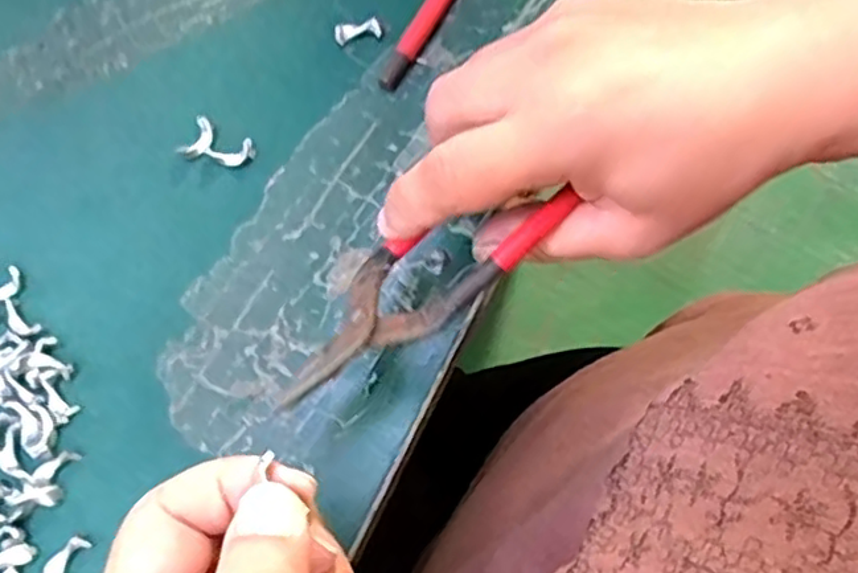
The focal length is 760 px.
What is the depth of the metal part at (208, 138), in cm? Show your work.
Edge pixels: (195, 122), (256, 153)
Physical size ~ 2.7 cm
Size in the image = sqrt((256 - 195)**2 + (153 - 122)**2) = 68 px
Depth = focal length * physical size / size in the image = 760 * 2.7 / 68 = 30.2 cm
